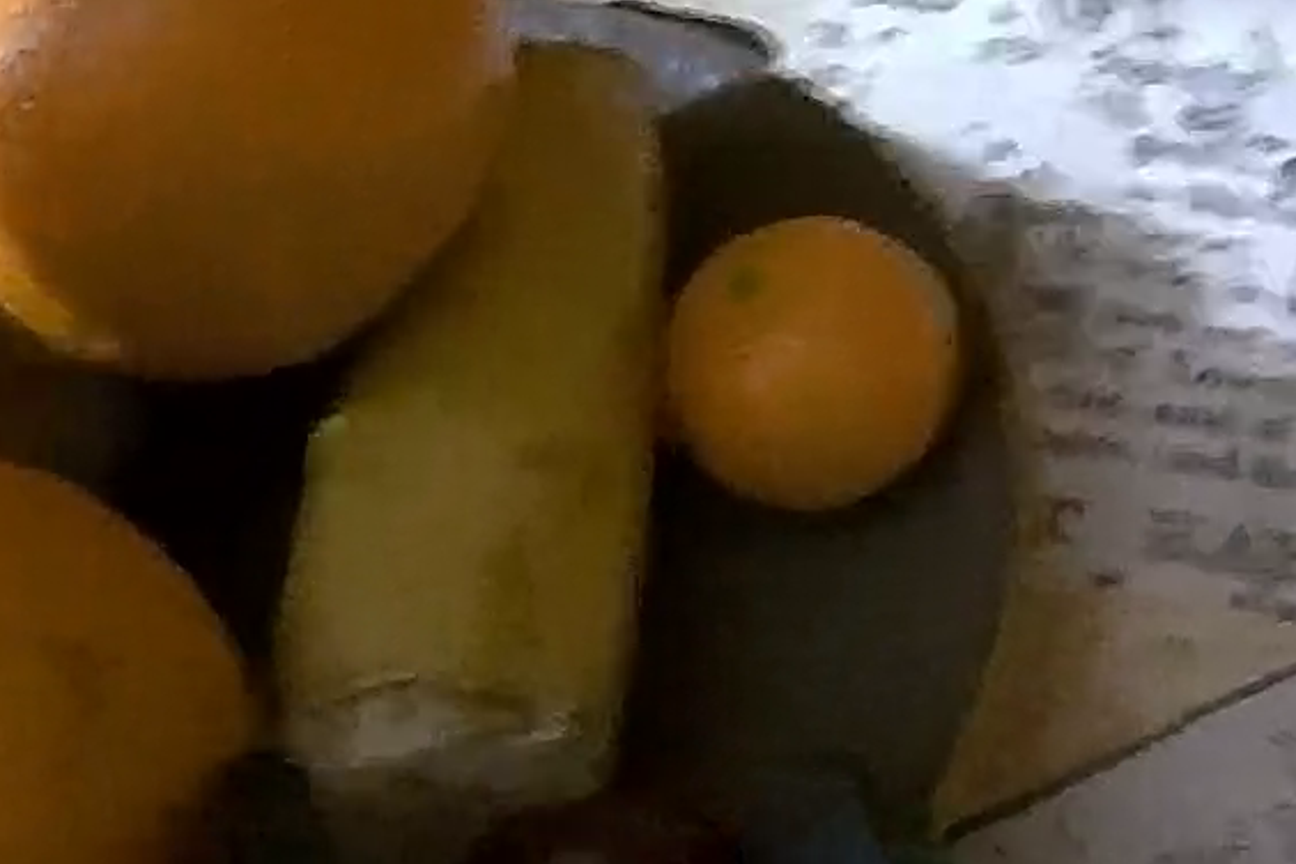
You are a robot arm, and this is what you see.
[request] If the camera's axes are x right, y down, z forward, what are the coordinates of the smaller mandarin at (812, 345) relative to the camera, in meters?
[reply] (0.027, -0.011, 0.151)
